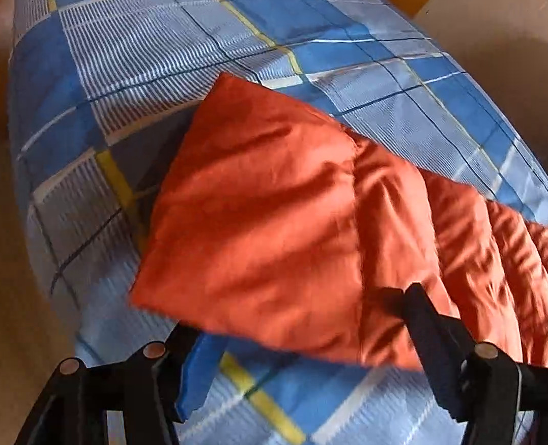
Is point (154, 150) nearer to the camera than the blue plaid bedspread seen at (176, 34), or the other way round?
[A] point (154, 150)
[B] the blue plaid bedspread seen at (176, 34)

A

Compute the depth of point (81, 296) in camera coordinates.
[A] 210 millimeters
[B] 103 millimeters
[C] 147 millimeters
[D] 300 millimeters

B

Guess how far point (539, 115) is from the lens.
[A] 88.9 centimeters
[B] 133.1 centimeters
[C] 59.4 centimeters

A

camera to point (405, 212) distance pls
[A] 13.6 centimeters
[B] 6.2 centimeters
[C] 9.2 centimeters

A

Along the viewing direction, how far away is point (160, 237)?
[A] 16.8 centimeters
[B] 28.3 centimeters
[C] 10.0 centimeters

C

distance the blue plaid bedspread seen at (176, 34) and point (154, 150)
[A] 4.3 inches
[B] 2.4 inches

A

